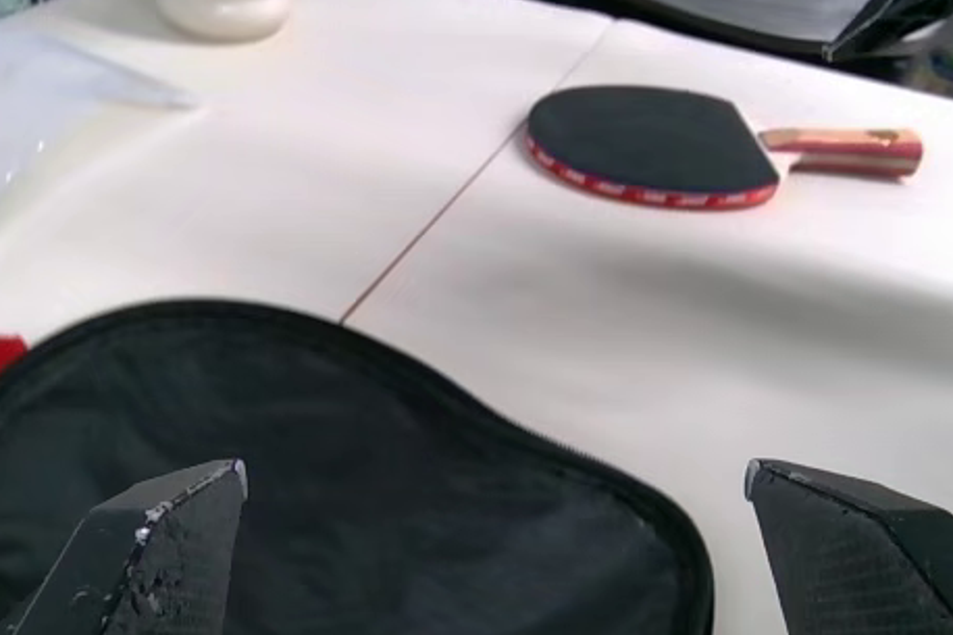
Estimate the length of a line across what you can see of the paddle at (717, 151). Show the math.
Real span ≈ 26.1 cm
Edge pixels: (527, 136), (917, 168)
Apparent span = √((917 - 527)² + (168 - 136)²) = 391 px
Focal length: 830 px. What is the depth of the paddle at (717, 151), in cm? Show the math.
Distance from the camera = focal length · real span / apparent span = 830 · 26.1 / 391 = 55.4 cm
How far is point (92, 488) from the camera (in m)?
0.286
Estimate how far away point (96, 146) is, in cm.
47.7
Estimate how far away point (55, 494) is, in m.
0.282
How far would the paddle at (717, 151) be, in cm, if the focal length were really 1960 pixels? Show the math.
Distance from the camera = focal length · real span / apparent span = 1960 · 26.1 / 391 = 130.8 cm
